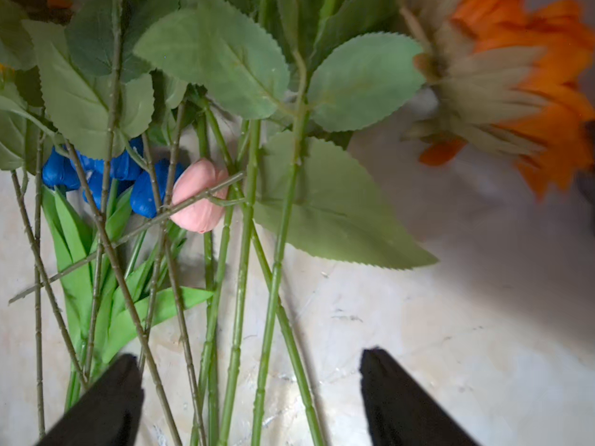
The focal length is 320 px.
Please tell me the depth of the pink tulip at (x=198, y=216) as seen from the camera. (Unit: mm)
189
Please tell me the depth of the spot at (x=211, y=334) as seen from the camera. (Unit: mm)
205
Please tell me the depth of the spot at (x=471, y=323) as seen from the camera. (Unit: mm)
163
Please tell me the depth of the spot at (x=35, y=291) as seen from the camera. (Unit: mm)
296
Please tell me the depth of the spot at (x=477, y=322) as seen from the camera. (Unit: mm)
163
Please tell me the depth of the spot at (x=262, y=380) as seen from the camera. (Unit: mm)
180
